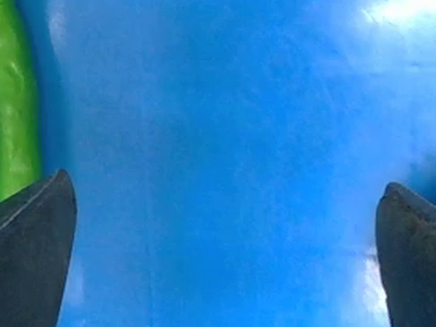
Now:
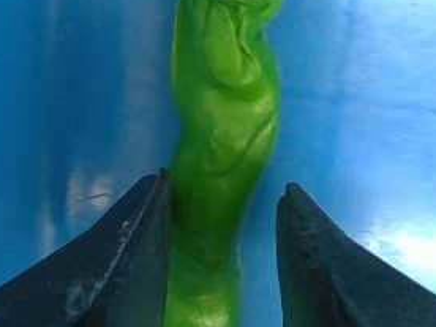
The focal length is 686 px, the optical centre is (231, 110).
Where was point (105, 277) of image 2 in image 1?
on the gripper
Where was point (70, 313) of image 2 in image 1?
on the gripper
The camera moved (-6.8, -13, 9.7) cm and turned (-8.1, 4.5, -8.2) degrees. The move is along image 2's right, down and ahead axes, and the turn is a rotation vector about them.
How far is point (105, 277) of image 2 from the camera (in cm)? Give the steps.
Same point in image 1: it moves with the camera, so can't triangulate
Depth ~ 9.1 cm
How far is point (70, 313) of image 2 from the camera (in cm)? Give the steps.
Same point in image 1: it moves with the camera, so can't triangulate
Depth ~ 7.8 cm
